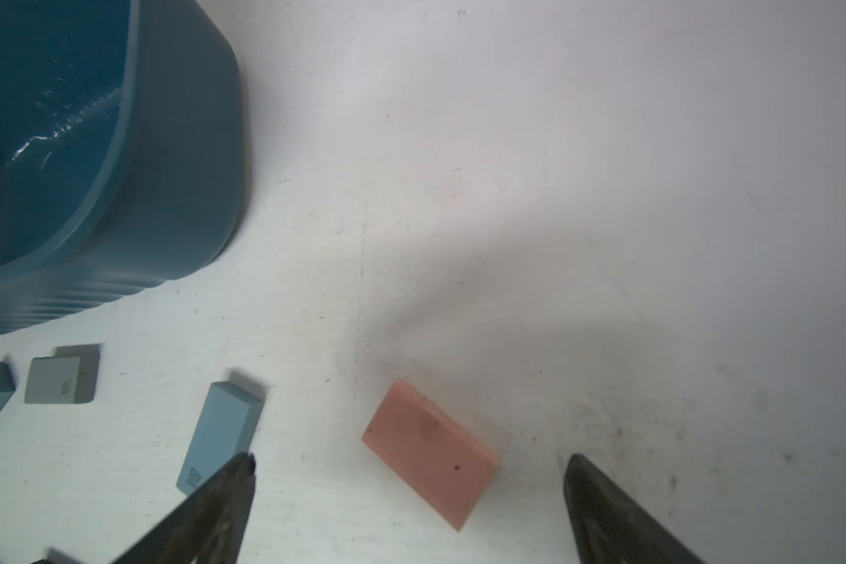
finger-to-pink eraser gap	2.2 cm
